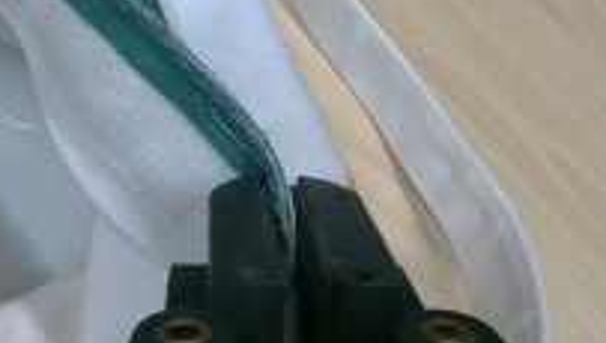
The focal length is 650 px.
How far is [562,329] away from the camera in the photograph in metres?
0.230

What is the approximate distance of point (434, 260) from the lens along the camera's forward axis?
8.96 inches

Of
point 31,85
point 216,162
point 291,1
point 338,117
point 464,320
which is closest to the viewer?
point 464,320

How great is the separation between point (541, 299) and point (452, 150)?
0.191ft

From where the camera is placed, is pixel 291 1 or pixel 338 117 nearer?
pixel 338 117

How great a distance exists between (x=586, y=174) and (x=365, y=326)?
0.210 meters

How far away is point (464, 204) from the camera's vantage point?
23.3 centimetres

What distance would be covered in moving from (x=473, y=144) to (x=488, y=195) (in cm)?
2.8

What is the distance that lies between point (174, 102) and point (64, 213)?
0.105 metres

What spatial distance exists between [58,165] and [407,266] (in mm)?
121

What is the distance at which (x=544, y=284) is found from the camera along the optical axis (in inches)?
9.28

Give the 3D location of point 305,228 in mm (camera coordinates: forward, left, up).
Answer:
(92, 0, -8)

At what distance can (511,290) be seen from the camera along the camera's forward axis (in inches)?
8.56

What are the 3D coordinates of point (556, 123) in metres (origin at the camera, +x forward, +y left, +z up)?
(0.267, -0.098, 0.018)

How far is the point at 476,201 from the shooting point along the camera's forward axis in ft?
0.760

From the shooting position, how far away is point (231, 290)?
75 mm

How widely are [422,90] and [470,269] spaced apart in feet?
0.217

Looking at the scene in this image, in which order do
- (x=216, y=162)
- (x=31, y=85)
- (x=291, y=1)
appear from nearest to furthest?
(x=216, y=162) < (x=31, y=85) < (x=291, y=1)

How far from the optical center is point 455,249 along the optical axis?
0.232 metres

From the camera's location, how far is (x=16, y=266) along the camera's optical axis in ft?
0.611

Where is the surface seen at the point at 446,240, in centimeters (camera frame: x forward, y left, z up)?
(23.2, -4.9, -2.4)

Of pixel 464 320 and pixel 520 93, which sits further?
pixel 520 93

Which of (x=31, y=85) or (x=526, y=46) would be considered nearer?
(x=31, y=85)
